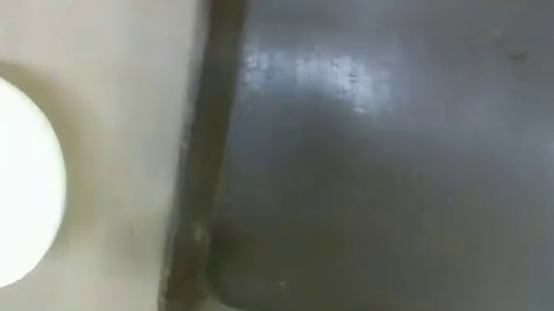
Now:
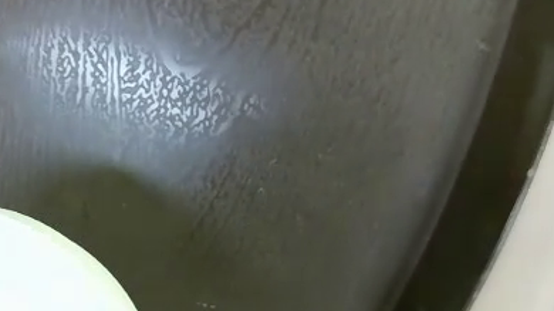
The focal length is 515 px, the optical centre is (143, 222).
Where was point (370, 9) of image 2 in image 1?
out of view
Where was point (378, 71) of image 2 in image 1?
out of view
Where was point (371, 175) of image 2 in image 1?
out of view
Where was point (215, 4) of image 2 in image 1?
out of view
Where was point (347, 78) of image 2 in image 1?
out of view
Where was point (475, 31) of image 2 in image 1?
out of view
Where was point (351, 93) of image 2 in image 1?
out of view
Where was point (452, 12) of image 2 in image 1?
out of view
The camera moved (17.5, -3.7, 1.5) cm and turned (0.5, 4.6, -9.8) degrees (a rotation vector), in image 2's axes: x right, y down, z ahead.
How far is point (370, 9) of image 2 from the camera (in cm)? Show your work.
Same point in image 1: out of view, so can't triangulate
Estimated depth ≈ 16.2 cm
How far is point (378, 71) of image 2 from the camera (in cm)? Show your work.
Same point in image 1: out of view, so can't triangulate
Estimated depth ≈ 16.8 cm
